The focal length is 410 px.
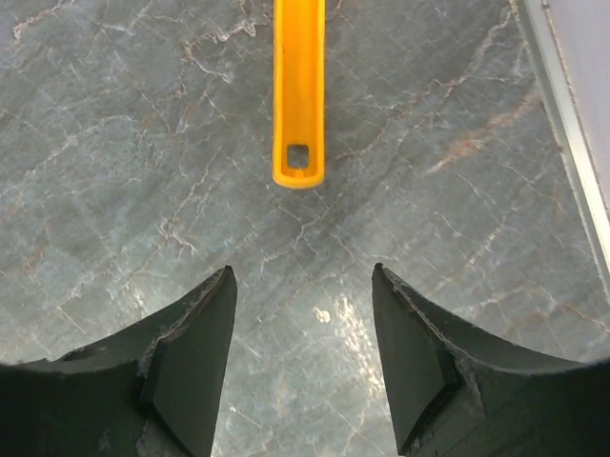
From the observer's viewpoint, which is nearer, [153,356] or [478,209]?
[153,356]

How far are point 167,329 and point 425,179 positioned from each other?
0.527ft

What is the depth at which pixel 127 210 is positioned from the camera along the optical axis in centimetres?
20.8

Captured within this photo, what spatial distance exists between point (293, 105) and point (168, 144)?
6.8 centimetres

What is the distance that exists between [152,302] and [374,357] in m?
0.121

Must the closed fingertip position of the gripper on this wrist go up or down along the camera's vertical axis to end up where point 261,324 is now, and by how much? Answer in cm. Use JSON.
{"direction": "down", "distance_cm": 3.3}

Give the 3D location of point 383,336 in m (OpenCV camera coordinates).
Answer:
(0.025, 0.034, 0.128)

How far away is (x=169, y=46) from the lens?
199mm

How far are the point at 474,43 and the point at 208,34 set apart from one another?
0.434ft

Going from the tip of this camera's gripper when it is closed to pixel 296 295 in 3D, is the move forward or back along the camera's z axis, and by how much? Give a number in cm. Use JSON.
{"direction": "forward", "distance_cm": 6.7}

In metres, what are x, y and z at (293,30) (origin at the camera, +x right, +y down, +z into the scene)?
(-0.005, -0.086, 0.179)

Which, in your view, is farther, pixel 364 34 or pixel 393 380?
pixel 364 34

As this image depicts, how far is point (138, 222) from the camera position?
8.22 inches

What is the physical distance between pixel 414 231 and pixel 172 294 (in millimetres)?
130

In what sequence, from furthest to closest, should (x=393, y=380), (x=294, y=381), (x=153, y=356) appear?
(x=294, y=381) > (x=393, y=380) > (x=153, y=356)

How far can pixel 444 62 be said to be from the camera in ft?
0.676

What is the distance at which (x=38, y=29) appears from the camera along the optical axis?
0.643 feet

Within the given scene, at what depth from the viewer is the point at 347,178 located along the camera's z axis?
21.1 cm

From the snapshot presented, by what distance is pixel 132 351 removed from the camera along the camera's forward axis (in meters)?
0.076

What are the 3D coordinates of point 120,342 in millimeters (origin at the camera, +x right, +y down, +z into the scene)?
(-37, 23, 83)

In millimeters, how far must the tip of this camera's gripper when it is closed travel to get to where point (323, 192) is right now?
72

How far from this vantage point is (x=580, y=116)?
21.3 centimetres

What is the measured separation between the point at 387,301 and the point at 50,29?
20.1 centimetres

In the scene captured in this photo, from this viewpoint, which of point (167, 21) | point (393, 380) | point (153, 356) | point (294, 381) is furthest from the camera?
point (294, 381)

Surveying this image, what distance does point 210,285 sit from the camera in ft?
0.413

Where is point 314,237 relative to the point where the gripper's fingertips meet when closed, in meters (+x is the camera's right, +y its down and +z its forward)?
(0.005, -0.013, 0.064)

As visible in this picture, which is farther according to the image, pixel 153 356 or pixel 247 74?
pixel 247 74
